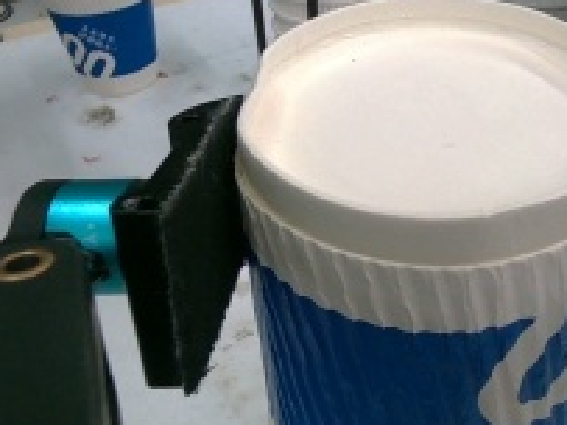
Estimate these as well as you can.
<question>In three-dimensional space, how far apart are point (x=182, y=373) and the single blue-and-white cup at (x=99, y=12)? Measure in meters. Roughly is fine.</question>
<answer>approx. 0.40 m</answer>
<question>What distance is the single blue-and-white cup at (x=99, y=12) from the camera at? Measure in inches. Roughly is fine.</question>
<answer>approx. 17 in</answer>
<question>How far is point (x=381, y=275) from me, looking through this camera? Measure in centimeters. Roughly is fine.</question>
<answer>approx. 7 cm</answer>
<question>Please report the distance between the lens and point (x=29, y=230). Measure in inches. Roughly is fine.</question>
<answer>approx. 4 in</answer>
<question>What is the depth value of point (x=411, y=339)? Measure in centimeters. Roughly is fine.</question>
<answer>approx. 8 cm</answer>
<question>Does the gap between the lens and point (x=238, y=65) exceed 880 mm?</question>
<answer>nope</answer>
